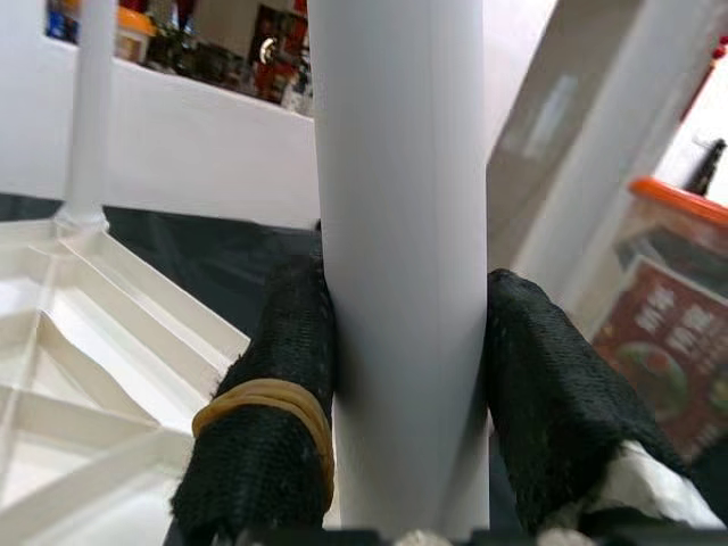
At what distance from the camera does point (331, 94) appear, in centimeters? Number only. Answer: 7.6
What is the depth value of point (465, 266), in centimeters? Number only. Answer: 7.8
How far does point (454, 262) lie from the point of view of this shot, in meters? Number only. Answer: 0.076
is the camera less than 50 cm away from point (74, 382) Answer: Yes.
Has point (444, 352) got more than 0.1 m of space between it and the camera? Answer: No.
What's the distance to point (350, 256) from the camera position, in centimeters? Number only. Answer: 7.9
